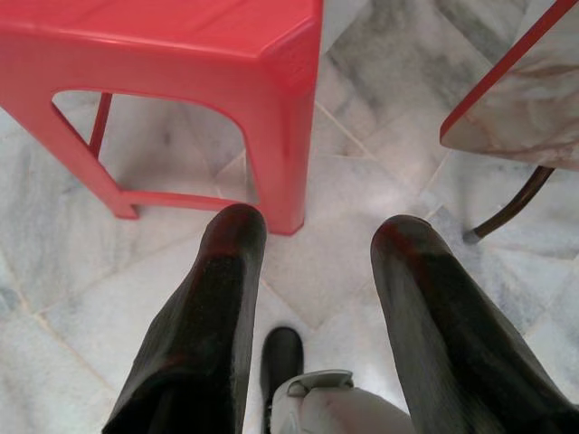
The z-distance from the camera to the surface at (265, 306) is 64.0 cm.
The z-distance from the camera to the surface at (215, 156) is 68.7 cm.
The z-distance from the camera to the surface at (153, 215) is 65.8 cm.
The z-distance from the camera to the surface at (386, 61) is 76.5 cm.
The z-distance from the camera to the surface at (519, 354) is 6.0 cm.
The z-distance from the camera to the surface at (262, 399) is 59.8 cm.
